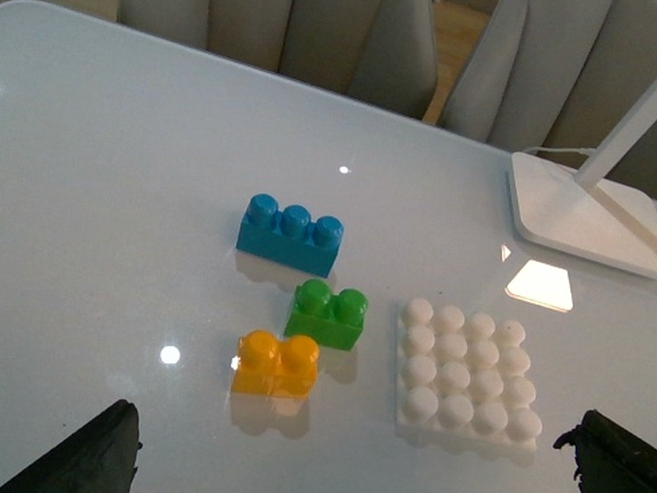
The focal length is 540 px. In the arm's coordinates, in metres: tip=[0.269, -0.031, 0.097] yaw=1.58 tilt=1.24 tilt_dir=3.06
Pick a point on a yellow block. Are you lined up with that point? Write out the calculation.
Yellow block: pixel (274, 362)
Spot straight below the gripper: below the image
Error right in the image ≈ 0.031 m
Error up in the image ≈ 0.181 m
Image right, in the arm's axes = (cos(yaw), sin(yaw)) = (cos(1.58), sin(1.58)) = (-0.009, 1.000)
Image up, in the arm's axes = (-sin(yaw), cos(yaw)) = (-1.000, -0.009)
Move = error right · image right + error up · image up = 0.031 · (-0.009, 1.000) + 0.181 · (-1.000, -0.009) = (-0.181, 0.029) m
Goal = tip + move = (0.269, -0.031) + (-0.181, 0.029) = (0.088, -0.002) m
Length of the move = √((-0.181)² + 0.029²) = 0.183 m
Lined up (within 0.02 m)? 0.183 ≥ 0.02, so no
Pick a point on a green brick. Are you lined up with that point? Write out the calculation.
Green brick: pixel (329, 314)
Spot straight below the gripper: below the image
Error right in the image ≈ 0.076 m
Error up in the image ≈ 0.239 m
Image right, in the arm's axes = (cos(yaw), sin(yaw)) = (cos(1.58), sin(1.58)) = (-0.009, 1.000)
Image up, in the arm's axes = (-sin(yaw), cos(yaw)) = (-1.000, -0.009)
Move = error right · image right + error up · image up = 0.076 · (-0.009, 1.000) + 0.239 · (-1.000, -0.009) = (-0.240, 0.074) m
Goal = tip + move = (0.269, -0.031) + (-0.240, 0.074) = (0.029, 0.043) m
Length of the move = √((-0.240)² + 0.074²) = 0.251 m
Lined up (within 0.02 m)? 0.251 ≥ 0.02, so no
